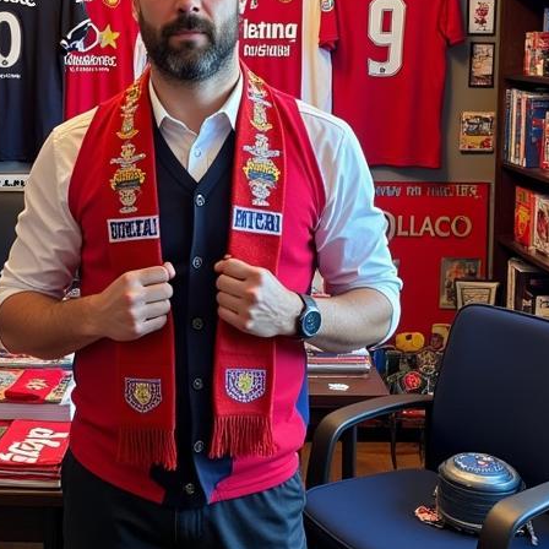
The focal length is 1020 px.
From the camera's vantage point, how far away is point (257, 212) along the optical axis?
5.40 ft

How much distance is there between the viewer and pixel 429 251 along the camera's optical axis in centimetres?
446

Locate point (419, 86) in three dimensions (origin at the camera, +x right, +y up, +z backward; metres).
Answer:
(0.61, 0.80, -4.32)

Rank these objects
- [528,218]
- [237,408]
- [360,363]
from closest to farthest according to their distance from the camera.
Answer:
[237,408] → [360,363] → [528,218]

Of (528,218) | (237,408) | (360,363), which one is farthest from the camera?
(528,218)

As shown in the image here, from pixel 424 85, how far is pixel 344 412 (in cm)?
218

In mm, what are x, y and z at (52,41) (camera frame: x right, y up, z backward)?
(-916, 962, -4076)

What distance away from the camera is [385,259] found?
1840 millimetres

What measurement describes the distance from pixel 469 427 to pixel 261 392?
115cm

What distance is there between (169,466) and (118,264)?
33 centimetres

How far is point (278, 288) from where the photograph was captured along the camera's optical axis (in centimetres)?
159

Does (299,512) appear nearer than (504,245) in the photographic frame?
Yes

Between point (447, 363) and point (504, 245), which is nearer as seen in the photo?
point (447, 363)

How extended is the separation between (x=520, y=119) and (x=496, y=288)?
729 millimetres

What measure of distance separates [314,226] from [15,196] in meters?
2.32

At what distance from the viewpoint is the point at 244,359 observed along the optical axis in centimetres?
164

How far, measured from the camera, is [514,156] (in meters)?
4.18

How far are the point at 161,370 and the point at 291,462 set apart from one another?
310 millimetres

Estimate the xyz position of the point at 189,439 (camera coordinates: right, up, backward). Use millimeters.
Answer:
(-137, -260, -1635)

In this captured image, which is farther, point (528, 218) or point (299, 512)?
point (528, 218)

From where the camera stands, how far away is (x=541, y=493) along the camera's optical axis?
7.12 ft

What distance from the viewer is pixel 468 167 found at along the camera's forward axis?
4460 millimetres

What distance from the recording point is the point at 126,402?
162cm
